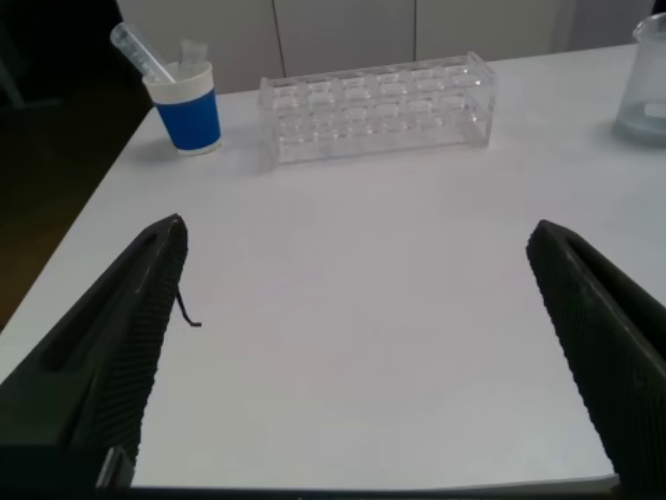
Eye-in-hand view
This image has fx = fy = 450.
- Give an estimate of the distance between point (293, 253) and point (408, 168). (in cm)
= 16.2
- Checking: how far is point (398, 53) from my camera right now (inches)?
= 53.3
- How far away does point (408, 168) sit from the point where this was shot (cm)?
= 46.0
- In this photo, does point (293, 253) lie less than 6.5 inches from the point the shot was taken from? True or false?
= False
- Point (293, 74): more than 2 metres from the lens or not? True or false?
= False
